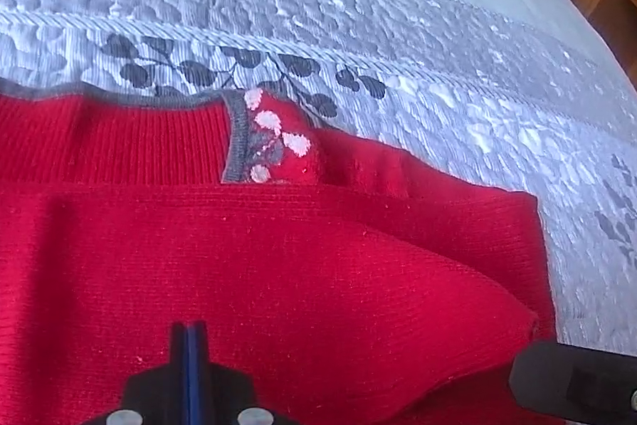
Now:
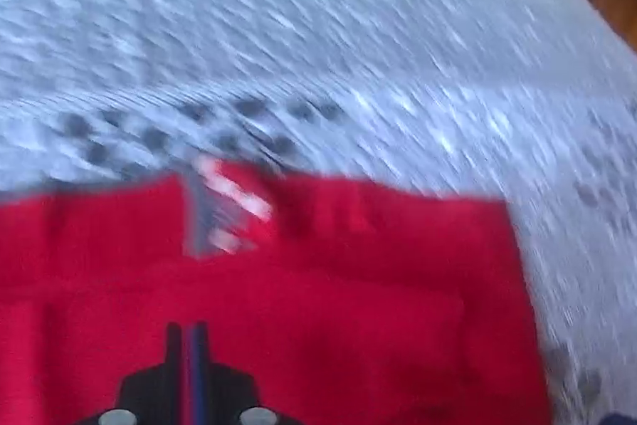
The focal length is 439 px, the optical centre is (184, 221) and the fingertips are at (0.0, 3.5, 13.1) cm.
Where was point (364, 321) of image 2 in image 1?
[394, 281]
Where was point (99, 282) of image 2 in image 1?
[119, 192]
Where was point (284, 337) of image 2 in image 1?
[312, 278]
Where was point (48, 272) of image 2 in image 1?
[65, 171]
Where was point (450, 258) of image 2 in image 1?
[481, 239]
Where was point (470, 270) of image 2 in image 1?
[500, 255]
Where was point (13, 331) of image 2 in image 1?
[14, 220]
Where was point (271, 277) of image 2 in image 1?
[305, 218]
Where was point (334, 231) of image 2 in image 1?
[372, 189]
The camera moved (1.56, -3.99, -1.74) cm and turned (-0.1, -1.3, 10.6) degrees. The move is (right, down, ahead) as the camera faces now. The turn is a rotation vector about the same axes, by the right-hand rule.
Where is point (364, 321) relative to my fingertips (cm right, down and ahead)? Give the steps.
Match in image 1: (394, 281)
Lens distortion: too large to triangulate
Estimated depth ≈ 19.6 cm
Right of the camera ≈ 8.7 cm
Down from the camera ≈ 4.9 cm
From the fingertips = (right, down, depth) − fingertips = (8.7, 4.9, 19.6) − (0.0, 3.5, 13.1) = (8.7, 1.4, 6.5) cm
Between the fingers? no
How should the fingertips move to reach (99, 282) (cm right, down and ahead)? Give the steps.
Match in image 1: (119, 192)
Lens distortion: small
Without the rotation = (119, 192) rotated by (0.1, 1.3, -10.6) degrees = (125, 203)
Parallax in y = 203 − 282 = -79 px
Pixels from centre = 203 − 221 = -18 px
Depth = (focal length × move down − pixels from centre × move ahead) / parallax = (439 × (-3.99) − (-18) × (-1.74)) / (-79) = (-1751.61 − 31.32) / (-79) = -1782.93 / (-79) = 22.6 cm
Right of the camera = (x − centre x) × depth / focal length = (99 − 184) × 22.6 / 439 = -4.4 cm
Down from the camera = (y − centre y) × depth / focal length = (282 − 221) × 22.6 / 439 = 3.1 cm
From the fingertips = (right, down, depth) − fingertips = (-4.4, 3.1, 22.6) − (0.0, 3.5, 13.1) = (-4.4, -0.4, 9.5) cm
Between the fingers? no
